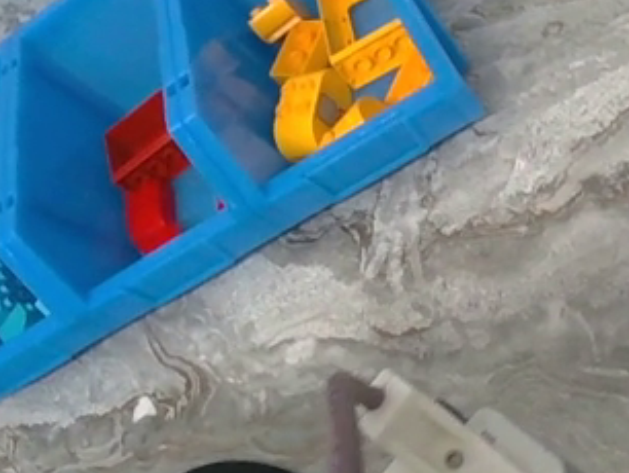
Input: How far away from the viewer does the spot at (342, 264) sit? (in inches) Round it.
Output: About 21 in.
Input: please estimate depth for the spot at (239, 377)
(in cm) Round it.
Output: About 53 cm.
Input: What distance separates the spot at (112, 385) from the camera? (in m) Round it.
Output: About 0.60 m.
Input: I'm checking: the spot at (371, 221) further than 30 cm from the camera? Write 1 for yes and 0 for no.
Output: 1
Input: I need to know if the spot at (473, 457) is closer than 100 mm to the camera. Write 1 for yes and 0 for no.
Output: 0
